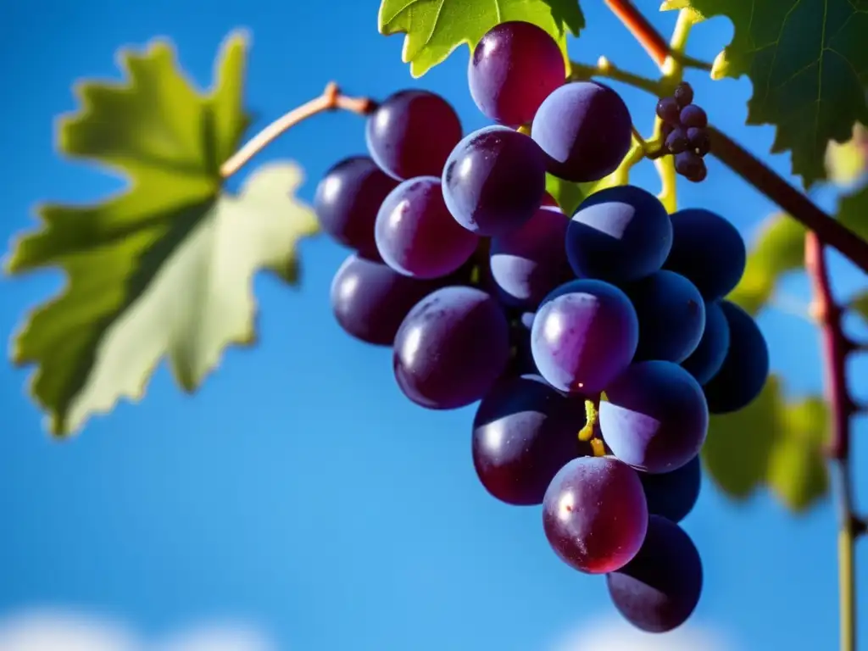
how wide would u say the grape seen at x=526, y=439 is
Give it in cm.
Roughly 2.1 cm.

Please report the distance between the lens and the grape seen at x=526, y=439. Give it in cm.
27.1 cm or so.

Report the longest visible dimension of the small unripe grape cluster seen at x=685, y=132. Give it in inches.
Around 0.6 in long.

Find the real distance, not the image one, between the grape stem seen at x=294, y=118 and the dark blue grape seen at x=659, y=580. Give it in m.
That's roughly 0.144 m.

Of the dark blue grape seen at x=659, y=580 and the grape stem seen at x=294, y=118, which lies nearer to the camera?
That would be the dark blue grape.

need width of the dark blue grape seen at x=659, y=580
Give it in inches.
My estimate is 0.8 in.

